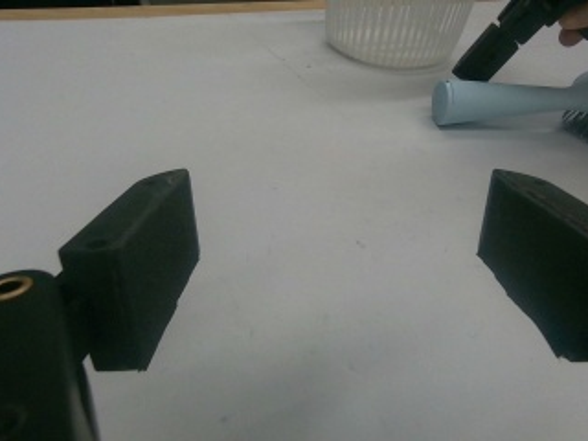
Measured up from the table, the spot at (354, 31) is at 0.03 meters.
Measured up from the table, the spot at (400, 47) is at 0.02 meters.
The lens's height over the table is 0.13 meters.
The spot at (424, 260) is 0.00 meters above the table.
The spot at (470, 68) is 0.04 meters above the table.
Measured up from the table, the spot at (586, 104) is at 0.03 meters.
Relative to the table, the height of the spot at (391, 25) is 0.04 meters.
